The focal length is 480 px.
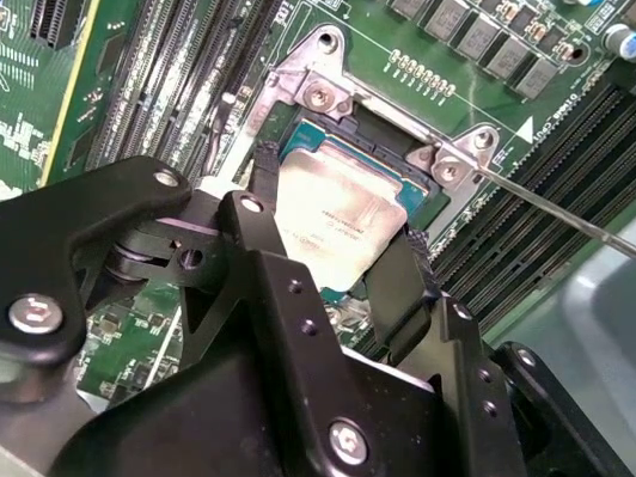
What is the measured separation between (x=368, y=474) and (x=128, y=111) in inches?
4.82

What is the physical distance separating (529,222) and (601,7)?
0.07 metres

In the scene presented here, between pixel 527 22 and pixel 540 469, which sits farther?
pixel 527 22

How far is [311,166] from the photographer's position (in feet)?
0.45

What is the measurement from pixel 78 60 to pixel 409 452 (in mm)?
104

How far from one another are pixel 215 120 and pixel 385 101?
51 mm

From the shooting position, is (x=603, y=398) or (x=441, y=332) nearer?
(x=441, y=332)

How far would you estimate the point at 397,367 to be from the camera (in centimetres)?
11.9

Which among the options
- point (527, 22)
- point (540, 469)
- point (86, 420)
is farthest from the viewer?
point (527, 22)

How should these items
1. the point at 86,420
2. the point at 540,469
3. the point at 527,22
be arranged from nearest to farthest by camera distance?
1. the point at 86,420
2. the point at 540,469
3. the point at 527,22

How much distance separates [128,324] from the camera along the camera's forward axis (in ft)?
0.63

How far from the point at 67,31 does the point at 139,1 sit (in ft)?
0.07

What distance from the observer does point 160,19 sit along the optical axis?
126 millimetres

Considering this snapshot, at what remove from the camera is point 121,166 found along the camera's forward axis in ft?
0.32

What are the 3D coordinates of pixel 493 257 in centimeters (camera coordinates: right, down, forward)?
(6.2, 0.7, 17.1)

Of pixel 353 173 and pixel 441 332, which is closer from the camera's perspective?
pixel 441 332

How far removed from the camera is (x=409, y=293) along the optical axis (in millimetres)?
133

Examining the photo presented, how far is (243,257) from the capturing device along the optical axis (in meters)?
0.09

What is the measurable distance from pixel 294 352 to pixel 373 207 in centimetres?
8.3

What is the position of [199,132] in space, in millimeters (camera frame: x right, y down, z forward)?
(-36, -33, 144)

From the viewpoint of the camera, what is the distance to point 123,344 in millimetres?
200

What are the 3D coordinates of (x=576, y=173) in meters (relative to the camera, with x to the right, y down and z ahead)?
(0.081, -0.020, 0.152)

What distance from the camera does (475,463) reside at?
0.233 ft
